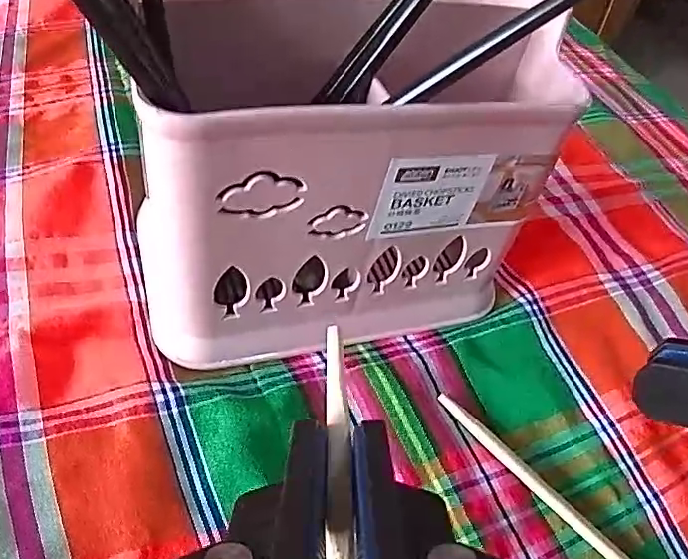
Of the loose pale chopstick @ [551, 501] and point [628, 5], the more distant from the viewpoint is point [628, 5].
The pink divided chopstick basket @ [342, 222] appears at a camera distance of 20 cm.
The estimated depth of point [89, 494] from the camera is 18 cm.
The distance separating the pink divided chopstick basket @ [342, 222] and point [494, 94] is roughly 9 cm.
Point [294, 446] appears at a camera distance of 11 cm.
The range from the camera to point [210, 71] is 18 cm.
